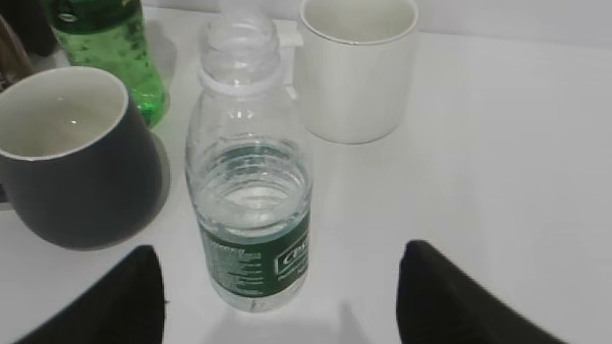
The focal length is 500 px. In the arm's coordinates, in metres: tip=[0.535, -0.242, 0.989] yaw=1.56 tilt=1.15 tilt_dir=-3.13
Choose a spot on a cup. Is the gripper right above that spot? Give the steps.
Cup: at (67, 140)
Spot straight below the gripper: below the picture
Gap right in the picture ≈ -0.136 m
Gap up in the picture ≈ 0.166 m
Picture right, in the arm's axes = (cos(yaw), sin(yaw)) = (cos(1.56), sin(1.56)) = (0.011, 1.000)
Picture up, in the arm's axes = (-sin(yaw), cos(yaw)) = (-1.000, 0.011)
Move = gap right × picture right + gap up × picture up = -0.136 × (0.011, 1.000) + 0.166 × (-1.000, 0.011) = (-0.167, -0.134) m
Target = tip + move = (0.535, -0.242) + (-0.167, -0.134) = (0.368, -0.376) m
Length of the move = √((-0.167)² + (-0.134)²) = 0.214 m
Lined up (within 0.02 m)? 0.214 ≥ 0.02, so no
